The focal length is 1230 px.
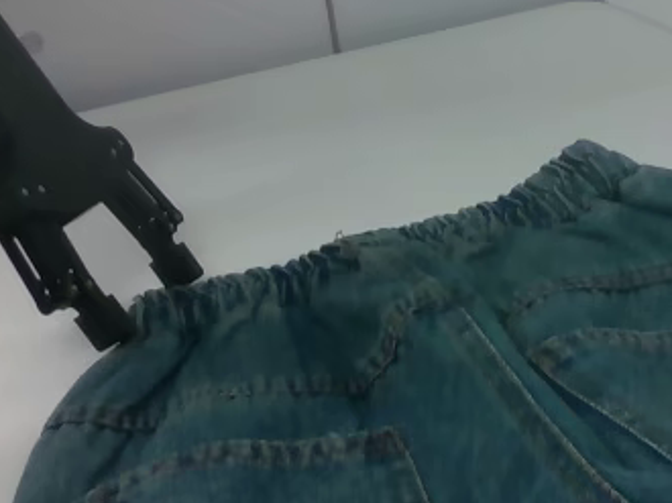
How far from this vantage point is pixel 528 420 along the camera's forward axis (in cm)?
42.7

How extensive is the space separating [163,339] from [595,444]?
19.2 cm

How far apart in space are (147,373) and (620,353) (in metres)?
0.19

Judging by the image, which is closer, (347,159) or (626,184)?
(626,184)

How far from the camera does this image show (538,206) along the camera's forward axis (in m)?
0.58

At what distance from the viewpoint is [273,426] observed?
0.46m

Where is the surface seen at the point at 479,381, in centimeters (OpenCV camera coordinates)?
(5.3, 4.8, 45.3)

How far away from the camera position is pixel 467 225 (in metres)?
0.57

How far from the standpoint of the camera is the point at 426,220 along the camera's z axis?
1.926 ft

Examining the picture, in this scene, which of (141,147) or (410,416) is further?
(141,147)

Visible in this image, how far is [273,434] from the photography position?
454 mm

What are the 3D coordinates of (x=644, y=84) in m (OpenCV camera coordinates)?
(0.190, -0.103, 0.753)

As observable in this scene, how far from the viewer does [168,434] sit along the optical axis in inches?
18.17

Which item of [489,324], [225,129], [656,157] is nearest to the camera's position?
[489,324]

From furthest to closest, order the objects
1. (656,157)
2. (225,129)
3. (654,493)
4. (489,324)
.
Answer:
(225,129) > (656,157) > (489,324) > (654,493)

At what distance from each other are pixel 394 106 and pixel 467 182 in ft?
0.45

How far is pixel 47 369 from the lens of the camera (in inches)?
21.50

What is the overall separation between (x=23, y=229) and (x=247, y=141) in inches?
10.60

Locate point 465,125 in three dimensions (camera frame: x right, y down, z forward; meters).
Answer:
(0.077, -0.076, 0.737)

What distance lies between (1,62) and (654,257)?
0.933ft

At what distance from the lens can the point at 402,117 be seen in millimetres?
764

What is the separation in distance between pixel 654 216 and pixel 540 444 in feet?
0.59

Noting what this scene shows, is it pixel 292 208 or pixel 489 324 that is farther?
pixel 292 208
